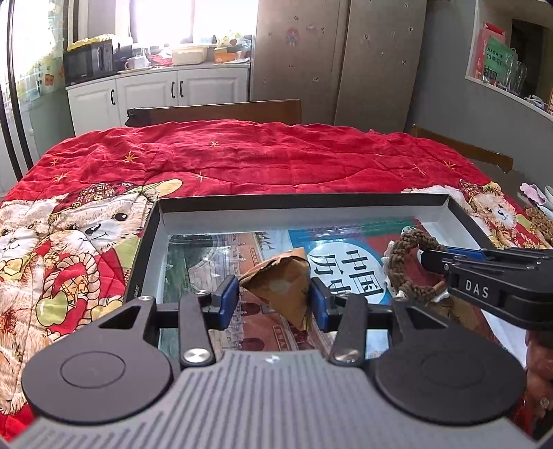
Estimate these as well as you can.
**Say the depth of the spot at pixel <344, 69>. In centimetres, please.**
I'd say 112.4 cm.

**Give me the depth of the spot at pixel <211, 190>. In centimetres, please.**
Estimated at 28.9 cm.

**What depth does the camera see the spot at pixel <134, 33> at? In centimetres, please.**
It's 145.2 cm away.

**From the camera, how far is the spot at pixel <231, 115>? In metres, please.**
I'd estimate 0.603 m.

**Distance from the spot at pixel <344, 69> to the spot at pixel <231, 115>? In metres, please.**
0.866 m or so.

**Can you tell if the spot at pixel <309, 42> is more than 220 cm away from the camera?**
no

